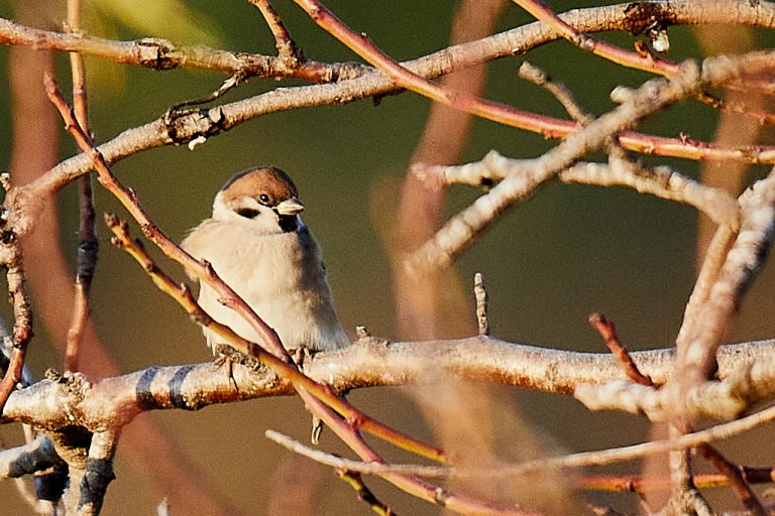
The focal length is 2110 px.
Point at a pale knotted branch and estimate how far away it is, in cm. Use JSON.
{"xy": [575, 149], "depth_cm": 82.0}
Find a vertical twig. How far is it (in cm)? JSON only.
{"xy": [481, 304], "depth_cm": 110.9}
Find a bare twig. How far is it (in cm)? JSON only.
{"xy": [619, 349], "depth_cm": 87.8}
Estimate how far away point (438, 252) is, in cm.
80.8
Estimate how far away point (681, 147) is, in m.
0.985
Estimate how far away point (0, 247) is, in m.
1.192
